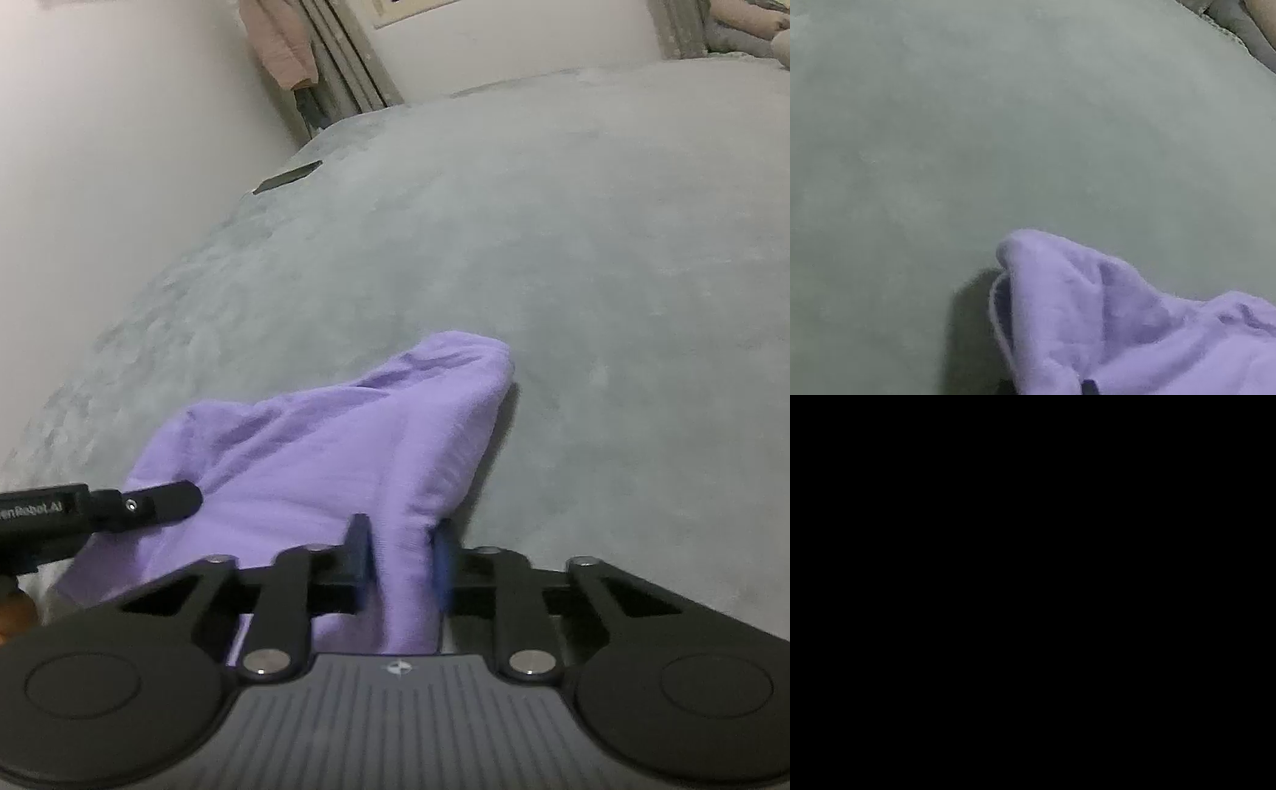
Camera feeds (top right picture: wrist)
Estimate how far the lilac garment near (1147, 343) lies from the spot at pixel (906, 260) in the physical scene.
0.089 meters
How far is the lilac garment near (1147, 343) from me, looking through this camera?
0.177 meters
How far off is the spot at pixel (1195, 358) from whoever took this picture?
0.183 meters
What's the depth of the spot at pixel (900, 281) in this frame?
0.163 meters
